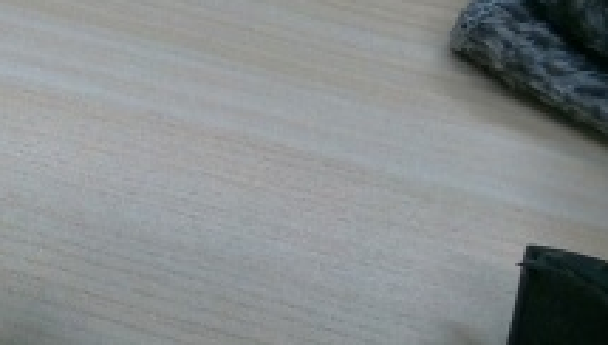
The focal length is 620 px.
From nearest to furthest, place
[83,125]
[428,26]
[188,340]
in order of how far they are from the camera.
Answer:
[188,340] → [83,125] → [428,26]

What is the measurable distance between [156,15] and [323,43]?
3.8 cm

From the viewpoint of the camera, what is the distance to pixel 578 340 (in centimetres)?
8.1

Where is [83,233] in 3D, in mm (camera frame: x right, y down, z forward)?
(-41, 11, 108)

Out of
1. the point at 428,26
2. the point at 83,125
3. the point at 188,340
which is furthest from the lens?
the point at 428,26

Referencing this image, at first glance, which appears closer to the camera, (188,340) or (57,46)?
(188,340)

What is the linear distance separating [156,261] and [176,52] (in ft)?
0.167

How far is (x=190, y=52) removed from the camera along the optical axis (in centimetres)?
13.6

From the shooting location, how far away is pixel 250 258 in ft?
0.362

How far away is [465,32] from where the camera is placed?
0.135 m

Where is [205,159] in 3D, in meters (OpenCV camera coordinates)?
(-0.020, -0.003, 0.121)

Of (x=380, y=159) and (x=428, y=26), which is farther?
(x=428, y=26)

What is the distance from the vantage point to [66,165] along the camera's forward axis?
4.54 inches

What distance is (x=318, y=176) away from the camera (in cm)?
12.2

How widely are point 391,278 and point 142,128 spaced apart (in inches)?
2.22

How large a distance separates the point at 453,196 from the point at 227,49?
0.057m

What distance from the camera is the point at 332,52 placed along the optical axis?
141 mm

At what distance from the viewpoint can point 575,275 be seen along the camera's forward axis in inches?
3.24

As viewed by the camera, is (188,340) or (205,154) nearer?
(188,340)

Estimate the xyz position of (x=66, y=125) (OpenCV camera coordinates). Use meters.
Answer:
(-0.048, -0.010, 0.120)

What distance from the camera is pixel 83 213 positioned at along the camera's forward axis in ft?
0.362

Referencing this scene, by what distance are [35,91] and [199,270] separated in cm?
5.4

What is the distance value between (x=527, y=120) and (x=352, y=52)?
0.038 meters
